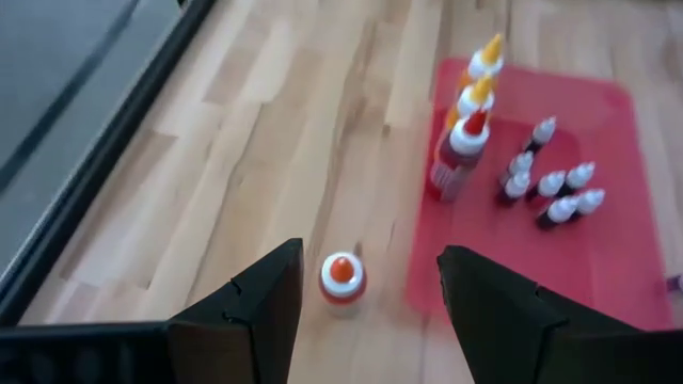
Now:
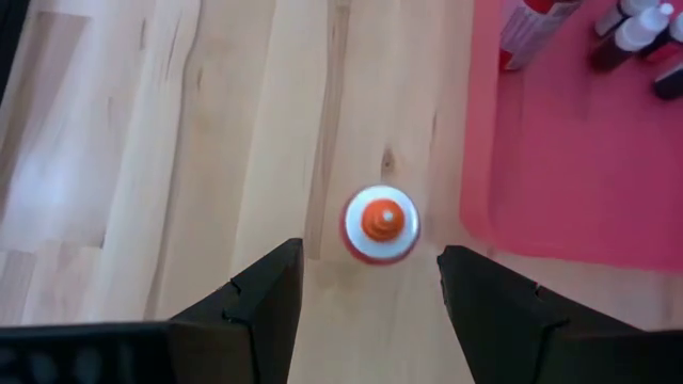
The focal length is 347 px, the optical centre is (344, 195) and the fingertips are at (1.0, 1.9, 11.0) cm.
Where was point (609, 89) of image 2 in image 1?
[508, 219]
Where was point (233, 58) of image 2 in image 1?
[265, 171]
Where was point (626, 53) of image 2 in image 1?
[512, 198]
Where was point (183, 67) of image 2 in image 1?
[230, 174]
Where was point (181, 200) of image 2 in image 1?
[212, 261]
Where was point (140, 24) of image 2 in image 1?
[208, 144]
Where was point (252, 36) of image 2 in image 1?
[280, 160]
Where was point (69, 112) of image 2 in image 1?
[148, 195]
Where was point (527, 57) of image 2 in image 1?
[453, 194]
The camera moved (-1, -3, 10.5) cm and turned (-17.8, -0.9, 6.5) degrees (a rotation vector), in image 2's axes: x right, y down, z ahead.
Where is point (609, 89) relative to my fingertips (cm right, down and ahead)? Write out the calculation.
Same point in image 1: (508, 219)
Lens distortion: small
Without the rotation = (508, 219) rotated by (17.8, 0.9, -6.5) degrees = (516, 89)
Disparity in x = 516 − 609 = -93 px
Pixels from centre = 516 − 344 = 172 px
Depth = (focal length × move right − pixels from centre × move ahead) ÷ disparity = (347 × (-1) − 172 × 10.5) ÷ (-93) = (-347 − 1806) ÷ (-93) = -2153 ÷ (-93) = 23.2 cm
Right of the camera ≈ 18.0 cm
Down from the camera ≈ -7.2 cm
From the fingertips = (right, down, depth) − fingertips = (18.0, -7.2, 23.2) − (1.0, 1.9, 11.0) = (17.0, -9.1, 12.2) cm
Between the fingers? no
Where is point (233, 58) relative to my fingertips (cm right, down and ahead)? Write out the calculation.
Same point in image 1: (265, 171)
Lens distortion: small
Without the rotation = (265, 171) rotated by (17.8, 0.9, -6.5) degrees = (257, 67)
Disparity in x = 257 − 233 = 24 px
Pixels from centre = 257 − 344 = -87 px
Depth = (focal length × move right − pixels from centre × move ahead) ÷ disparity = (347 × (-1) − (-87) × 10.5) ÷ 24 = (-347 − (-913.5)) ÷ 24 = 566.5 ÷ 24 = 23.6 cm
Right of the camera = (x − centre x) × depth ÷ focal length = (233 − 344) × 23.6 ÷ 347 = -7.5 cm
Down from the camera = (y − centre y) × depth ÷ focal length = (58 − 195) × 23.6 ÷ 347 = -9.3 cm
From the fingertips = (right, down, depth) − fingertips = (-7.5, -9.3, 23.6) − (1.0, 1.9, 11.0) = (-8.5, -11.2, 12.6) cm
Between the fingers? no
